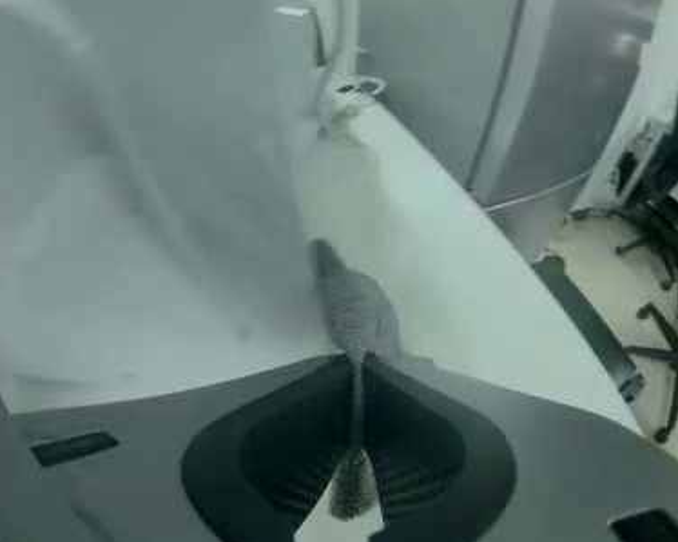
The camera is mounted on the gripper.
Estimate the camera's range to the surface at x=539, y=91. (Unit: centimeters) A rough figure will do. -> 30 centimeters
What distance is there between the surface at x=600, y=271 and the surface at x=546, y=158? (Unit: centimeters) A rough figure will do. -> 140 centimeters
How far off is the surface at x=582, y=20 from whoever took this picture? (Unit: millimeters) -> 216 millimeters
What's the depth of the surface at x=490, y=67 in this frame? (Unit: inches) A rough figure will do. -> 13 inches
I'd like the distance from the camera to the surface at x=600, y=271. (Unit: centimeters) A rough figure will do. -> 125 centimeters
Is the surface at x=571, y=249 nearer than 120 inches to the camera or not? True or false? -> true
